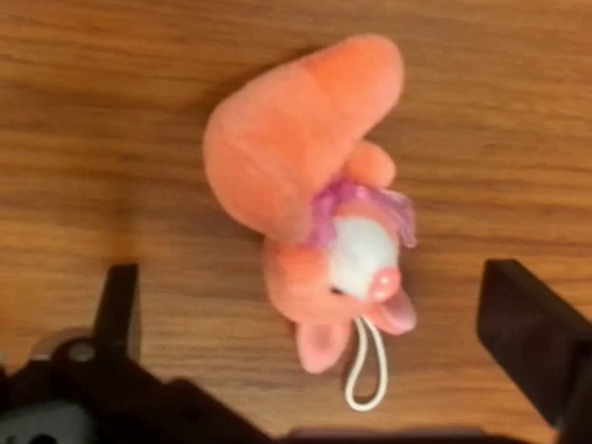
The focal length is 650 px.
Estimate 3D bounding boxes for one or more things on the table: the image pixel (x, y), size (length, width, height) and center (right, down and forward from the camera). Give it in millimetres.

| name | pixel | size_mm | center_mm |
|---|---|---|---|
| pink plush squirrel toy | [287, 155] | [82, 47, 25] | [7, 2, 160] |

